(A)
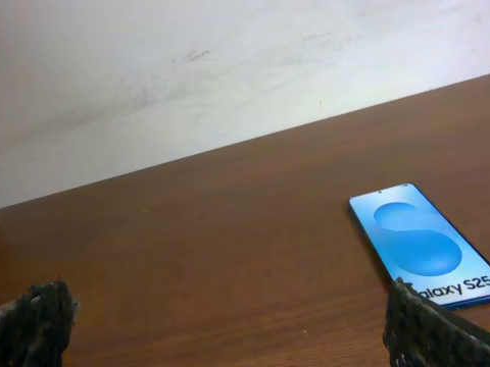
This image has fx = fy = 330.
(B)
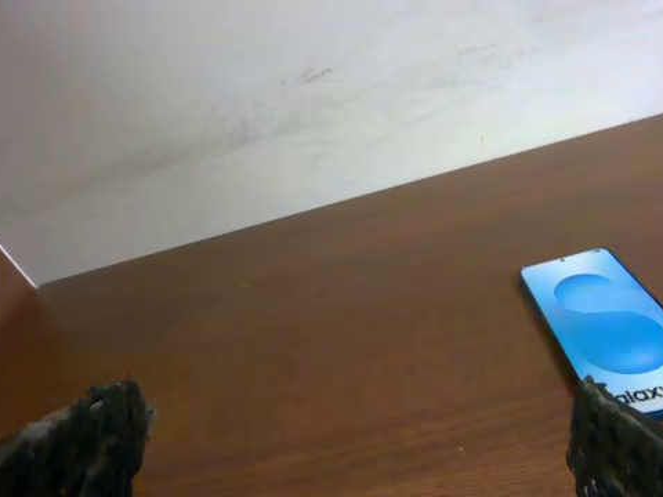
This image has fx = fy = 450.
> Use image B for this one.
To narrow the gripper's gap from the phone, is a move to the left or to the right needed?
right
